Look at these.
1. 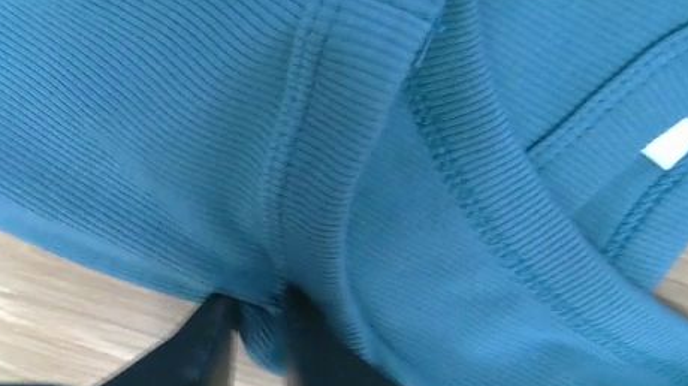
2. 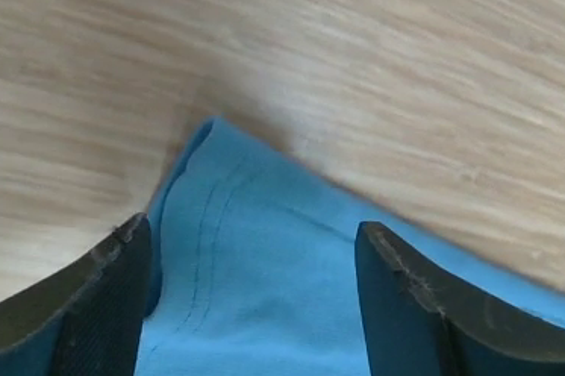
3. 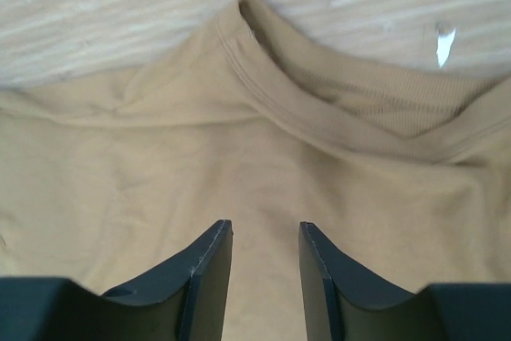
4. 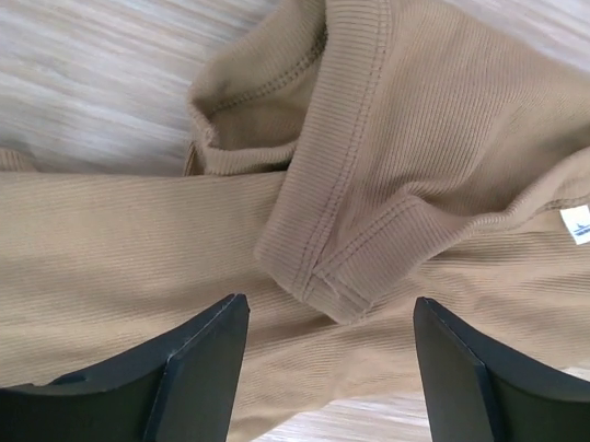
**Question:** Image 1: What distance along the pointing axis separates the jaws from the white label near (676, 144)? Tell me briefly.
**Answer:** About 0.8 in along the axis.

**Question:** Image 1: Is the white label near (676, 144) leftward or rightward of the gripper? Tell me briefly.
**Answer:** Confirmed: right.

